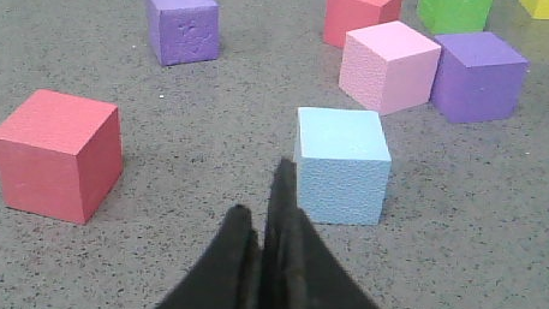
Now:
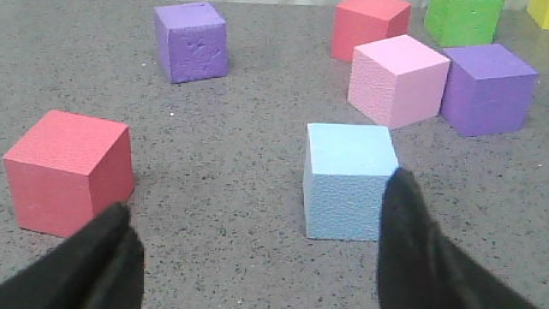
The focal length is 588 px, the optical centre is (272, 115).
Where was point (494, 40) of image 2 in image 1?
[485, 28]
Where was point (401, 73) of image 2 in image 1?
[393, 59]
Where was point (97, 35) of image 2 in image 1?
[87, 15]
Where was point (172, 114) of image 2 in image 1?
[162, 96]
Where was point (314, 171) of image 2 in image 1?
[303, 155]
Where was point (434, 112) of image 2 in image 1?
[424, 99]
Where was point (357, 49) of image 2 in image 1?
[349, 35]
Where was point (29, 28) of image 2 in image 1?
[18, 7]
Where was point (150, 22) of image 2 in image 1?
[141, 3]
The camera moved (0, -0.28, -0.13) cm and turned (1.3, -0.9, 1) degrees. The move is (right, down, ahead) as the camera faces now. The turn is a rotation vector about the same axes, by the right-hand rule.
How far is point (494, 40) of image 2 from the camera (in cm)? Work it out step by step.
Same point in image 1: (485, 28)
Lens distortion: small
Corrected for the turn = (485, 28) rotated by (-1.3, 0.9, -1) degrees = (493, 37)
Shift in y = 37 - 40 = -3 px, too small to triangulate
Depth by eye ≈ 70.6 cm
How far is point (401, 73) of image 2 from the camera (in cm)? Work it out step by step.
Same point in image 1: (393, 59)
Lens distortion: small
Corrected for the turn = (393, 59) rotated by (-1.3, 0.9, -1) degrees = (402, 70)
Shift in y = 70 - 73 = -3 px, too small to triangulate
Depth by eye ≈ 50.3 cm
